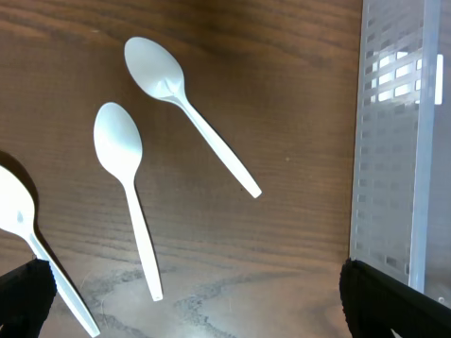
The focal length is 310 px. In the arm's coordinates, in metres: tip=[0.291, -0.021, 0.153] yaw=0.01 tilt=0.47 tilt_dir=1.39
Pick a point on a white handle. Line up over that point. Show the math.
White handle: at (141, 232)
Spot straight below the gripper: (172, 210)
Error right in the picture ≈ -0.025 m
Error up in the picture ≈ -0.019 m
Picture right, in the arm's axes = (cos(yaw), sin(yaw)) = (cos(0.01), sin(0.01)) = (1.000, 0.010)
Picture up, in the arm's axes = (-sin(yaw), cos(yaw)) = (-0.010, 1.000)
Move = error right · picture right + error up · picture up = -0.025 · (1.000, 0.010) + (-0.019) · (-0.010, 1.000) = (-0.025, -0.019) m
New position = tip + move = (0.291, -0.021) + (-0.025, -0.019) = (0.266, -0.040) m
Distance to move = √((-0.025)² + (-0.019)²) = 0.031 m
Lined up to begin with (within 0.02 m)? 0.031 ≥ 0.02, so no
